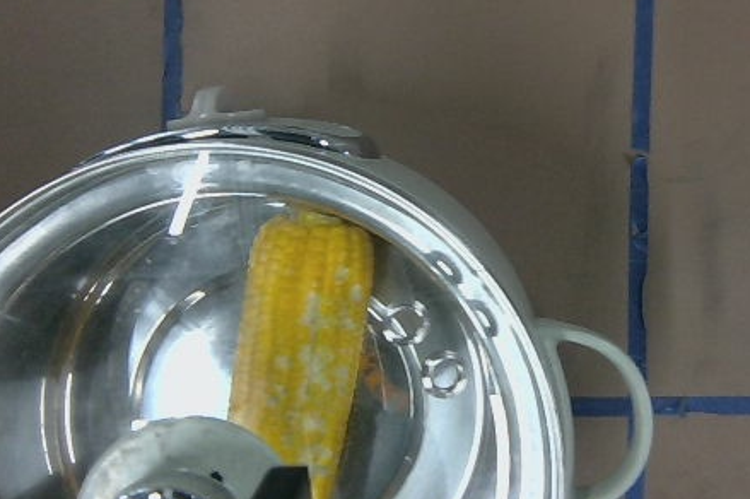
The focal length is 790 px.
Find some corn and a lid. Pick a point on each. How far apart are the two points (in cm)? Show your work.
Corn: at (311, 267), depth ≈ 31.5 cm
Lid: at (87, 310), depth ≈ 33.7 cm
Difference in the image plane ≈ 10.2 cm
Depth difference = 33.7 − 31.5 = 2.2 cm
Straight-line distance = √(difference in the image plane² + depth difference²) = √(10.2² + 2.2²) = 10.4 cm
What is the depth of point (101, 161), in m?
0.273
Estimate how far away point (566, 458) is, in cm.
29.1
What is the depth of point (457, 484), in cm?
36.8
